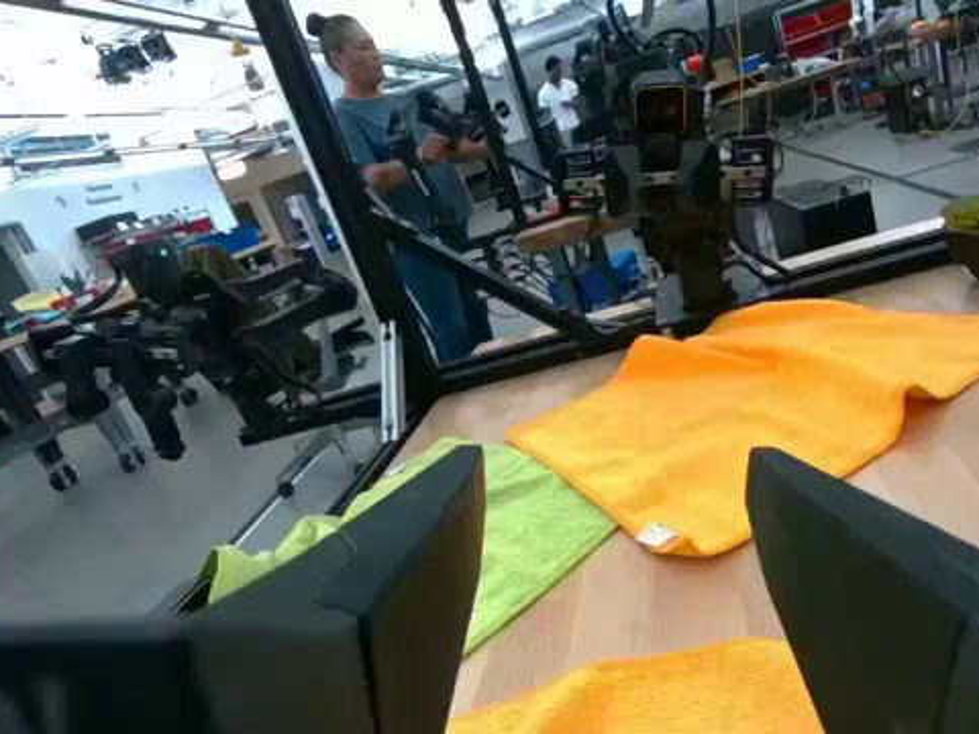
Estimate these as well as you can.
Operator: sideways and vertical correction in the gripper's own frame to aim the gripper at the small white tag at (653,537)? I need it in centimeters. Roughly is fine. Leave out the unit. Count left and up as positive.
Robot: -4, -19
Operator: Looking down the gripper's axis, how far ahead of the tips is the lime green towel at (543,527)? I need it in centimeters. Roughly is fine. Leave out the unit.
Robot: 30
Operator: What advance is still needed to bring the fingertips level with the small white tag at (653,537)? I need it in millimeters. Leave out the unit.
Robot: 255
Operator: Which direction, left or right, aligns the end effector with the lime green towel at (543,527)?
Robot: left
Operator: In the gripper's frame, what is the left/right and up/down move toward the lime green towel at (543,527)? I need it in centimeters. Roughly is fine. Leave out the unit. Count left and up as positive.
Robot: 3, -21
